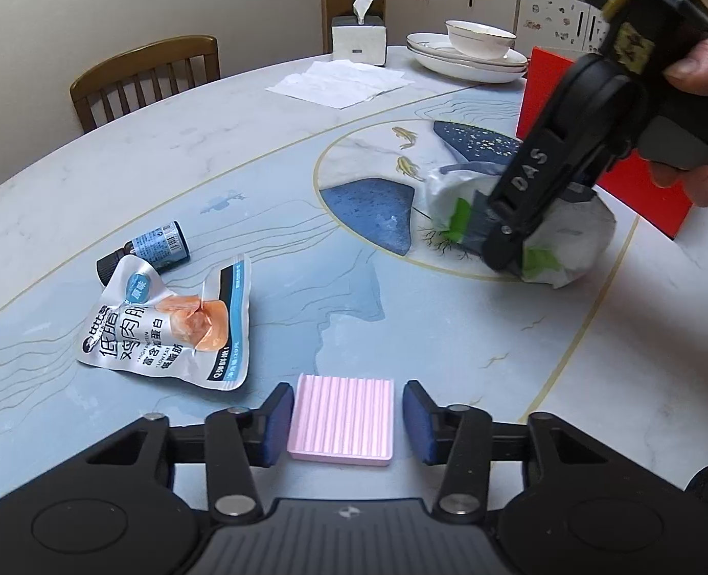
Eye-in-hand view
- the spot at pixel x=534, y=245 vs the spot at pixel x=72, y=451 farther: spot at pixel x=534, y=245
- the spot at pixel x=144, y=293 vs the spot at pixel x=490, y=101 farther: spot at pixel x=490, y=101
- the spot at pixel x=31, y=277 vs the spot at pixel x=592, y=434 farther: spot at pixel x=31, y=277
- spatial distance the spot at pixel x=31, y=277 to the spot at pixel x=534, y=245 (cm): 35
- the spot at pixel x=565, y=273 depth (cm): 20
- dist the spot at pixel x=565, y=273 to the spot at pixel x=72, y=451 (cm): 28
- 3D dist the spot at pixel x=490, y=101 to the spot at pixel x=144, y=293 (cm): 47
